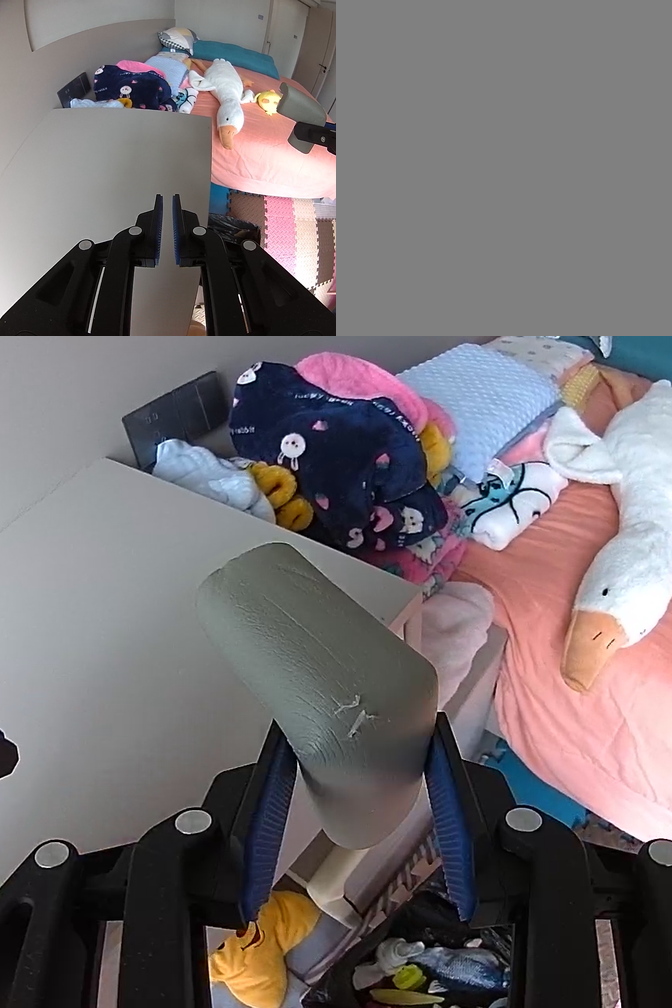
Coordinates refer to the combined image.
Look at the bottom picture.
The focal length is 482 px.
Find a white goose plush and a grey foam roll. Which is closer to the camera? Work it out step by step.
White goose plush: pixel (650, 523), depth: about 65.6 cm
Grey foam roll: pixel (318, 665), depth: about 9.9 cm
Compare the depths: 9.9 < 65.6
Closer to the camera: grey foam roll
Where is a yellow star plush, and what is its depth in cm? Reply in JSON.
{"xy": [266, 946], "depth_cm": 72.2}
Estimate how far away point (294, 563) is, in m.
0.117
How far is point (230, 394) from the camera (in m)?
0.687
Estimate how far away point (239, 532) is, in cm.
41.1
